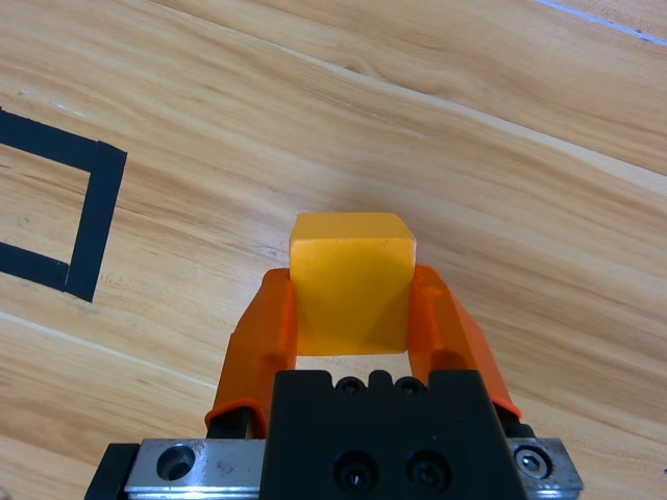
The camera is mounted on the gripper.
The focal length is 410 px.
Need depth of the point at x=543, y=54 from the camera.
Roughly 22.8 cm from the viewpoint.
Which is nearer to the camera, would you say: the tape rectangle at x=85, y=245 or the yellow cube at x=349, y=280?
The yellow cube, I think.
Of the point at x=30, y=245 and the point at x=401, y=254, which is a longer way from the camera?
The point at x=30, y=245 is more distant.
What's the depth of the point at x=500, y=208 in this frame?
Looks like 24.5 cm.
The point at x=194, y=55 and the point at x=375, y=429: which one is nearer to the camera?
The point at x=375, y=429, I think.
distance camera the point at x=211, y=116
Its depth is about 24.4 cm.
